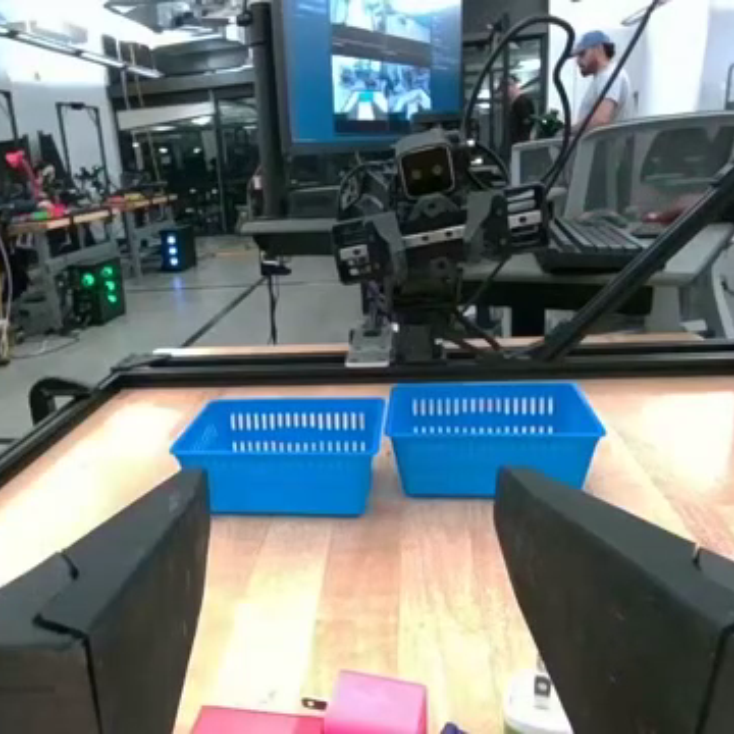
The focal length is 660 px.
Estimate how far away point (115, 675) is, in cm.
6.6
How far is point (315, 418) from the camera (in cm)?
56.2
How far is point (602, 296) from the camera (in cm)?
69.3
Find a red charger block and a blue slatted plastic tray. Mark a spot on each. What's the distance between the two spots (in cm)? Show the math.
Red charger block: at (380, 704), depth ≈ 28.2 cm
Blue slatted plastic tray: at (286, 472), depth ≈ 46.7 cm
Difference in the image plane ≈ 8.4 cm
Depth difference = 46.7 − 28.2 = 18.5 cm
Straight-line distance = √(difference in the image plane² + depth difference²) = √(8.4² + 18.5²) = 20.3 cm
